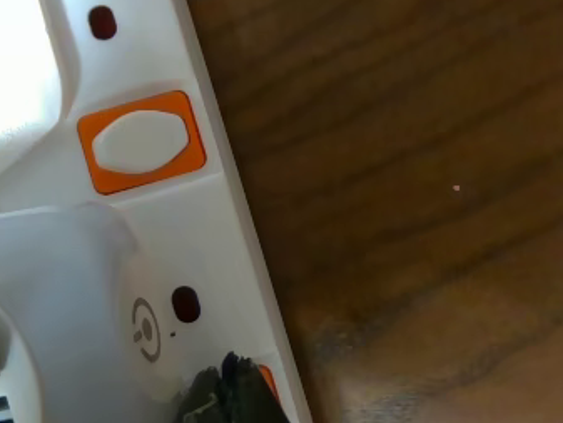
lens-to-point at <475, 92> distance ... 11.6 centimetres
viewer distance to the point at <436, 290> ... 11.8 centimetres
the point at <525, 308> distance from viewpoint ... 11.7 centimetres
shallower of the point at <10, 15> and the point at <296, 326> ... the point at <10, 15>
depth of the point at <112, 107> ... 9.8 centimetres
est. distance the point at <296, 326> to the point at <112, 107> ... 6.1 centimetres
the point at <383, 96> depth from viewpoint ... 11.7 centimetres
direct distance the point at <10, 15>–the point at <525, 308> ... 11.5 centimetres
